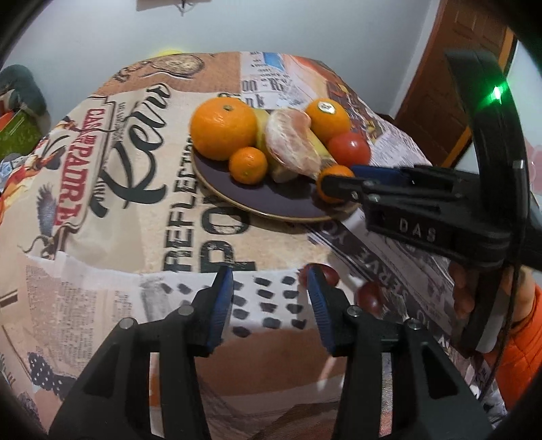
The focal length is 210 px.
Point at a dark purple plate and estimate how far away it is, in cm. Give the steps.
Position in the image: (292, 200)
Edges: (196, 175), (350, 212)
Apparent span = sqrt((350 - 196)**2 + (212 - 175)**2) = 158 px
Physical span ~ 13.7 cm
Distance = focal length * physical span / apparent span = 210 * 13.7 / 158 = 18.2 cm
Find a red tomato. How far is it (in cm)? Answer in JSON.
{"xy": [349, 149], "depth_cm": 19.4}
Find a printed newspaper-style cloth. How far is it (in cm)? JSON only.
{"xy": [108, 191], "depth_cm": 15.9}
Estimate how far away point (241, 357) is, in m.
0.11
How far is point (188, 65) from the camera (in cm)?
36.6
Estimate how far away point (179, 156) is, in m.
0.21
